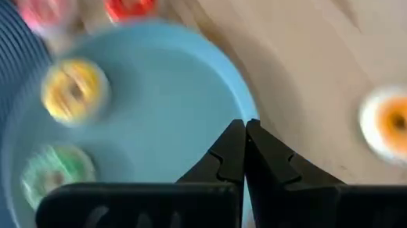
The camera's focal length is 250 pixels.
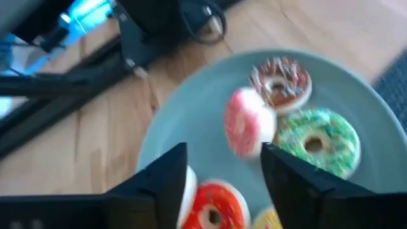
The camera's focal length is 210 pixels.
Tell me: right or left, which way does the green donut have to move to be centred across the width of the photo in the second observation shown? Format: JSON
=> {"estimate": "left"}
